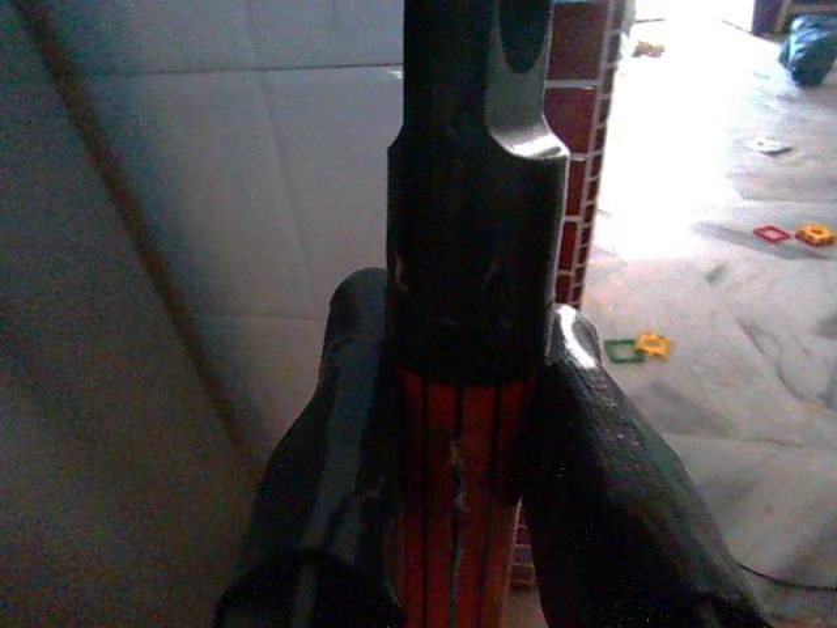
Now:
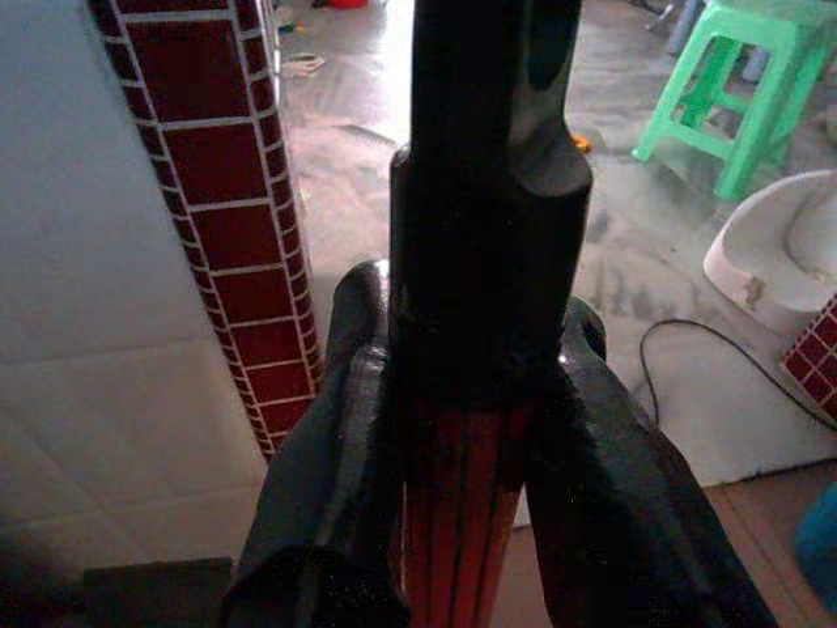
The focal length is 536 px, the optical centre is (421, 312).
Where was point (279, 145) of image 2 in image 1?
[595, 179]
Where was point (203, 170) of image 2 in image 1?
hidden
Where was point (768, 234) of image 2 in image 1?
out of view
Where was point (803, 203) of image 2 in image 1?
out of view
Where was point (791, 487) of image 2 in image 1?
out of view
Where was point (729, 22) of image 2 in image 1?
out of view
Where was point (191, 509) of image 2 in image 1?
hidden
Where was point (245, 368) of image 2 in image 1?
hidden
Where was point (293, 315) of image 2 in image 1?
hidden
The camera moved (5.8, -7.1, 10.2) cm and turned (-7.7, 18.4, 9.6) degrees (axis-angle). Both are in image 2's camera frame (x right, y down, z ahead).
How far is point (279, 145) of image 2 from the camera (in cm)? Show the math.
In image 1: (595, 179)
Lens distortion: small
With the camera's turn undone = (595, 179) rotated by (7.7, -18.4, -9.6) degrees = (391, 94)
Shift in x = 391 − 279 = 112 px
Pixels from centre = 391 − 421 = -30 px
Depth = (focal length × move right − pixels from centre × move ahead) / shift = (536 × 5.8 − (-30) × 10.2) / 112 = (3108.8 − (-306)) / 112 = 3414.8 / 112 = 30.5 cm
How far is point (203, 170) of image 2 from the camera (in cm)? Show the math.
In image 1: hidden, so can't triangulate
Depth ≈ 29.2 cm
